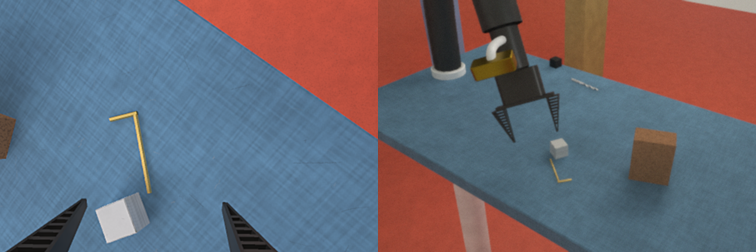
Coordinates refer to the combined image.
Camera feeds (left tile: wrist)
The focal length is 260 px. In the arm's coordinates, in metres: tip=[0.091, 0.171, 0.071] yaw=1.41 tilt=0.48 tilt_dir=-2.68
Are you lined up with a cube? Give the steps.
Cube: at (123, 218)
Going straight down, the gripper lands at: (180, 187)
Gap right in the image ≈ -0.036 m
Gap up in the image ≈ -0.021 m
Image right, in the arm's axes = (cos(yaw), sin(yaw)) = (cos(1.41), sin(1.41)) = (0.160, 0.987)
Image up, in the arm's axes = (-sin(yaw), cos(yaw)) = (-0.987, 0.160)
Move = gap right * image right + gap up * image up = -0.036 * (0.160, 0.987) + (-0.021) * (-0.987, 0.160) = (0.015, -0.039) m
New position = tip + move = (0.091, 0.171) + (0.015, -0.039) = (0.106, 0.132) m
Distance to move = sqrt(0.015^2 + (-0.039)^2) = 0.042 m
Lined up (within 0.02 m)? 0.042 >= 0.02, so no
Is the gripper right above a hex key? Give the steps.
Hex key: at (139, 142)
Going straight down, the gripper lands at: (180, 187)
Gap right in the image ≈ -0.035 m
Gap up in the image ≈ 0.036 m
Image right, in the arm's axes = (cos(yaw), sin(yaw)) = (cos(1.41), sin(1.41)) = (0.160, 0.987)
Image up, in the arm's axes = (-sin(yaw), cos(yaw)) = (-0.987, 0.160)
Move = gap right * image right + gap up * image up = -0.035 * (0.160, 0.987) + 0.036 * (-0.987, 0.160) = (-0.041, -0.029) m
New position = tip + move = (0.091, 0.171) + (-0.041, -0.029) = (0.050, 0.142) m
Distance to move = sqrt((-0.041)^2 + (-0.029)^2) = 0.050 m
Lined up (within 0.02 m)? 0.050 >= 0.02, so no
